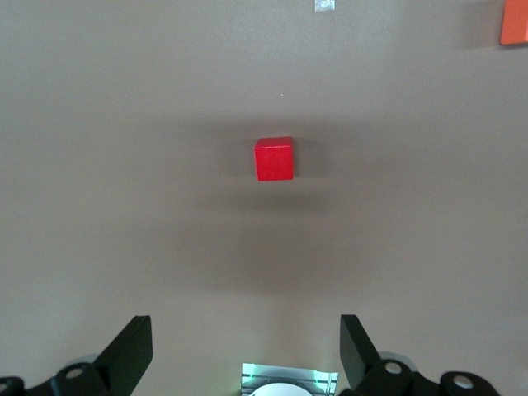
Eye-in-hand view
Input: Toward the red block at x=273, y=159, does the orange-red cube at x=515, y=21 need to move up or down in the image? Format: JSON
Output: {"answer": "down"}
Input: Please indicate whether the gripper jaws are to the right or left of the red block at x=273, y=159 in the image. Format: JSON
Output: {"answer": "left"}
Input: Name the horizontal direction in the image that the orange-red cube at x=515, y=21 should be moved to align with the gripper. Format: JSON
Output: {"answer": "left"}
